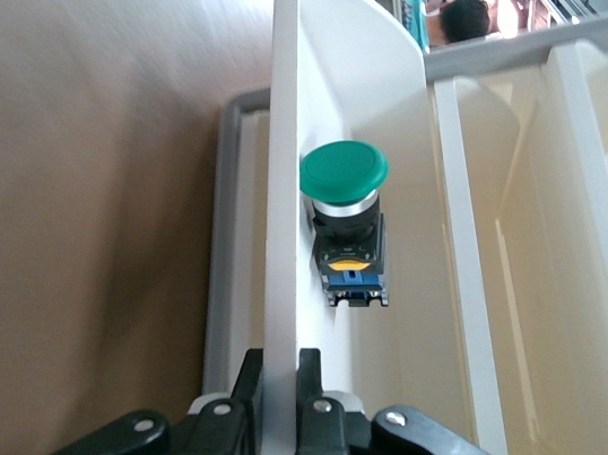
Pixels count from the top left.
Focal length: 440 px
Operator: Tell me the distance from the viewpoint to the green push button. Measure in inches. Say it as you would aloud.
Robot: eight inches
